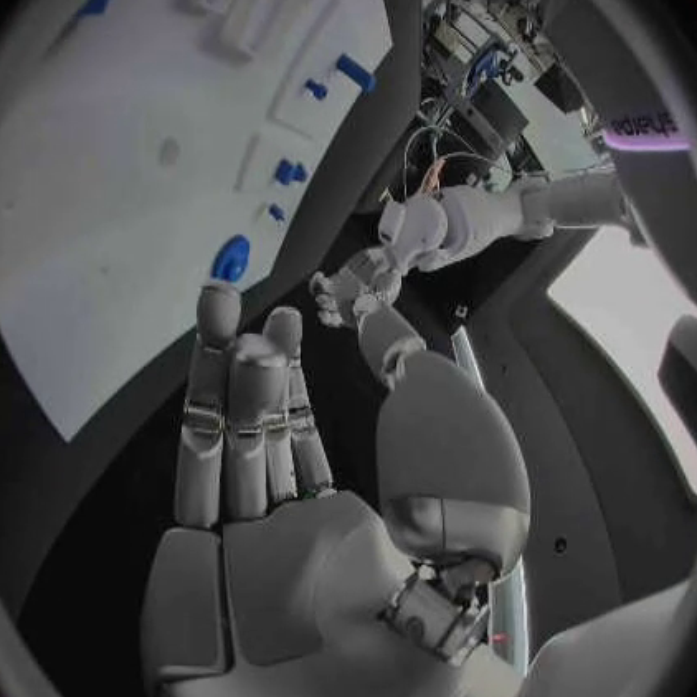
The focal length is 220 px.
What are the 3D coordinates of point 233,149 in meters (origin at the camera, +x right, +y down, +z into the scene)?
(-0.097, -0.141, 0.149)

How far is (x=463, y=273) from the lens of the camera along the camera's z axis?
8.120 feet

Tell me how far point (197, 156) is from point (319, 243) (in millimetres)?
551

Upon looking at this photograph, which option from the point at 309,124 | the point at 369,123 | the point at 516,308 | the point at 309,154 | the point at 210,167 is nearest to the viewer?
the point at 210,167

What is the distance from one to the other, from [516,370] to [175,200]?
2.284m

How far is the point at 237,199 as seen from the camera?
19.9 cm

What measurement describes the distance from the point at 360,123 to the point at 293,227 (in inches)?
7.92

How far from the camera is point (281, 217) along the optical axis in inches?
10.09

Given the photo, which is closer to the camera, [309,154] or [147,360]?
[147,360]

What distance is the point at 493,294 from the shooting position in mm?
2450

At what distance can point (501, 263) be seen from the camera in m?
2.376

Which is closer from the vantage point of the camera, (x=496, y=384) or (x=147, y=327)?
(x=147, y=327)

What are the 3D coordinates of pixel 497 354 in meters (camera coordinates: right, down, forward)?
(1.530, 0.028, 1.982)

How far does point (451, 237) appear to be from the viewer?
0.369 m

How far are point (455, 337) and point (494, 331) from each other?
2.150 ft

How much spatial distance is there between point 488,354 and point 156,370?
257.2cm

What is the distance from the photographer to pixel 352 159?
41.4cm

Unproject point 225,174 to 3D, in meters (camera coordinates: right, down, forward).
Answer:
(-0.109, -0.129, 0.160)

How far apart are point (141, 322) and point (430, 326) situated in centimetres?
244.0

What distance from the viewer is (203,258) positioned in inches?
8.16

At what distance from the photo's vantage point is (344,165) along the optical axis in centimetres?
40.1

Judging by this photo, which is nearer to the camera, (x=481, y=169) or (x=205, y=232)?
(x=205, y=232)

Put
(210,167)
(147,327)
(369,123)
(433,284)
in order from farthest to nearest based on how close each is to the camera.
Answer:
(433,284) > (369,123) > (147,327) > (210,167)
